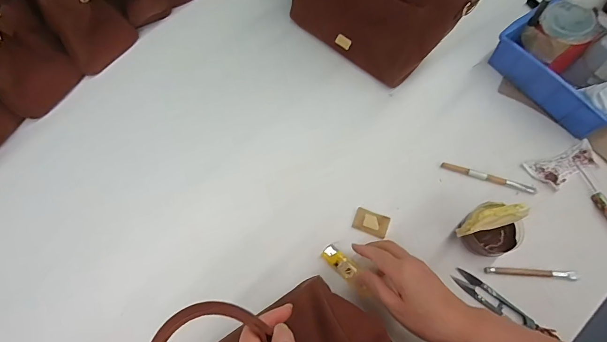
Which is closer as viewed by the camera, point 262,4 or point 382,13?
point 382,13

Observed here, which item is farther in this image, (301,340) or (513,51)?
(513,51)

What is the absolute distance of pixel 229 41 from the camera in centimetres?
63.6

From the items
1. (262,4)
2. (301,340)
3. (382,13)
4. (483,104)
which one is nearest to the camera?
(301,340)

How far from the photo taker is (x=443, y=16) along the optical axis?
446 millimetres

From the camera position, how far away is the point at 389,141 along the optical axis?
0.533m

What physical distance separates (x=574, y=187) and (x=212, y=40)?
62.7 cm

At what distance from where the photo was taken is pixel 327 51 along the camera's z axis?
59.5 cm

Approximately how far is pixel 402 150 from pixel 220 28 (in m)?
0.403

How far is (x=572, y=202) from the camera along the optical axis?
47.2 cm

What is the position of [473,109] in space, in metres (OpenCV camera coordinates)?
(0.269, -0.097, 0.542)

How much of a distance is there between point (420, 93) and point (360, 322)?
1.258ft

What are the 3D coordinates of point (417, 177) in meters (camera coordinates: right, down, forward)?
(0.169, 0.010, 0.510)

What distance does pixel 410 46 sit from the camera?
499 millimetres

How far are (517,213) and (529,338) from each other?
14.4 cm

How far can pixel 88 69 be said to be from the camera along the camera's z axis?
1.974ft

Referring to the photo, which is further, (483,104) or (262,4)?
(262,4)

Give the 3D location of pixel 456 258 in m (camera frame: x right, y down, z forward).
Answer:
(0.206, 0.117, 0.462)

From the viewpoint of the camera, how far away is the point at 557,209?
472mm

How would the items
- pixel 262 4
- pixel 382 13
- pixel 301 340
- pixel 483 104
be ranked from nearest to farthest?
1. pixel 301 340
2. pixel 382 13
3. pixel 483 104
4. pixel 262 4

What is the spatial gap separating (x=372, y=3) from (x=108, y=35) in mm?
444

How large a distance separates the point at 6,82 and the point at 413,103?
2.062 feet

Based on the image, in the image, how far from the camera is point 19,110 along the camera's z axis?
554 mm
